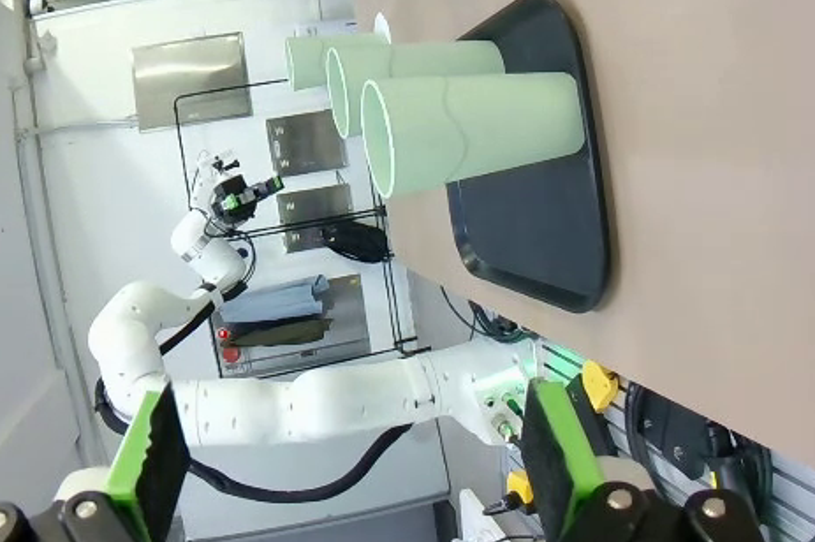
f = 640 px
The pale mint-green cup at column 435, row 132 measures 0.07 meters across.
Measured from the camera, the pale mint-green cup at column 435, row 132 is 0.42 meters away.
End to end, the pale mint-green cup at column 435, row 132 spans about 0.17 meters.
